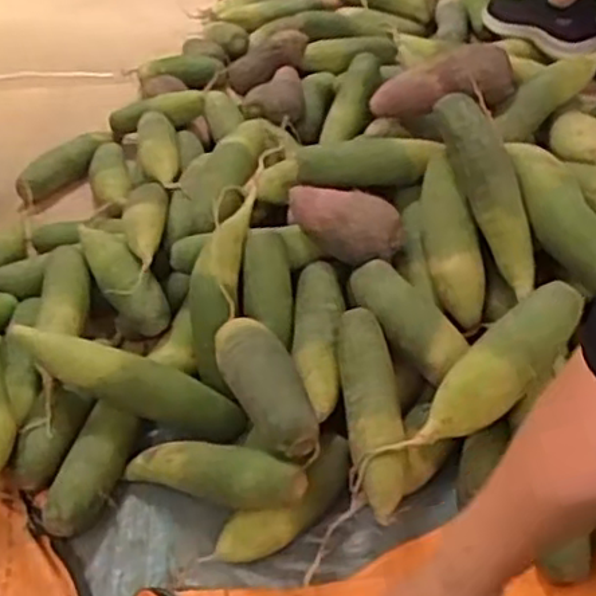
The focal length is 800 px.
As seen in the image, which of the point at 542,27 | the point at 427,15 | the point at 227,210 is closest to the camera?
the point at 227,210

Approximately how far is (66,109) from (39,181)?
13.50 inches

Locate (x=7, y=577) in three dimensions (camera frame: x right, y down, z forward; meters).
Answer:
(-0.273, 0.263, 0.746)

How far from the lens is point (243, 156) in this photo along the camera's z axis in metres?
1.026

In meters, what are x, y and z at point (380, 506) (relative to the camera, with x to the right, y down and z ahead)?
(0.072, 0.184, 0.715)

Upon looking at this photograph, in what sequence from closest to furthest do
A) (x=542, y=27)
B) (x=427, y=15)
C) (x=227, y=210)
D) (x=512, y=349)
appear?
(x=512, y=349) → (x=227, y=210) → (x=542, y=27) → (x=427, y=15)

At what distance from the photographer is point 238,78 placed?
135.4 cm

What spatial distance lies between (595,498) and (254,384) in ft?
1.189

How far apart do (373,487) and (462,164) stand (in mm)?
346

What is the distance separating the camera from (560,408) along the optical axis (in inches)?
16.33

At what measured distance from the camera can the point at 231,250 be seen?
0.862 m

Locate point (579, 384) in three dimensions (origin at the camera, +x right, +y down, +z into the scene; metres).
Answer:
(0.141, 0.043, 0.410)

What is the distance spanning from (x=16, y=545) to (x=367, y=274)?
43.5 cm

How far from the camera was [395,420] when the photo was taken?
751 mm

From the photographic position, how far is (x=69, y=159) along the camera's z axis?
1240 mm

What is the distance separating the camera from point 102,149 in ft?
4.091

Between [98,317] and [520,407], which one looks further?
[98,317]

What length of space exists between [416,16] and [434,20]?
4.0 cm

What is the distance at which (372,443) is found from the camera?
0.727 m

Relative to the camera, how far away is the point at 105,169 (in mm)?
1200

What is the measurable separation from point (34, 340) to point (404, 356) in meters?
0.377

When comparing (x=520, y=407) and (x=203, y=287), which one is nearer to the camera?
(x=520, y=407)

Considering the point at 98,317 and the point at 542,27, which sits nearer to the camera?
the point at 98,317
